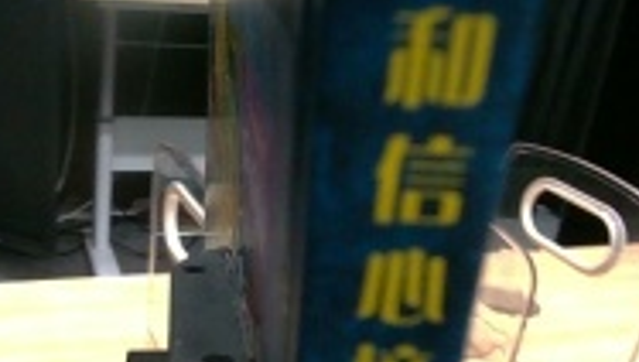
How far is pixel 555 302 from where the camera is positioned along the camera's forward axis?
1.525ft

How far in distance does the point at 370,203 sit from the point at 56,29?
1632 millimetres

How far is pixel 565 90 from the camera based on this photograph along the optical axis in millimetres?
2742

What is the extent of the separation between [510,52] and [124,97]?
79.10 inches

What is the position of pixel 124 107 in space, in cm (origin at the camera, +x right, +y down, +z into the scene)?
(-52.7, -19.9, 198.1)

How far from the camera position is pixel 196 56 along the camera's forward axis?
202.6 centimetres

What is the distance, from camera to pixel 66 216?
2036 mm

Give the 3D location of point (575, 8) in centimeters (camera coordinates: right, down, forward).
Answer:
(81.2, -54.9, 267.4)

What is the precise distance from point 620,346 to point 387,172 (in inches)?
16.99

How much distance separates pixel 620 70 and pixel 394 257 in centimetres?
168.0

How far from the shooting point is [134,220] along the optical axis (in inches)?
87.35

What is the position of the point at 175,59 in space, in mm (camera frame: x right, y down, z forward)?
(-388, -323, 2001)

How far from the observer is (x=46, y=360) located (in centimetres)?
43.5

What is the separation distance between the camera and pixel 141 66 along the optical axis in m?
1.962

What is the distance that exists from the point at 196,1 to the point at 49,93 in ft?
1.316

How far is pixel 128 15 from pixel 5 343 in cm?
158.5

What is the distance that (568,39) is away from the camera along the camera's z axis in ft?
8.847

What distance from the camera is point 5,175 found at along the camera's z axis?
171.2 cm
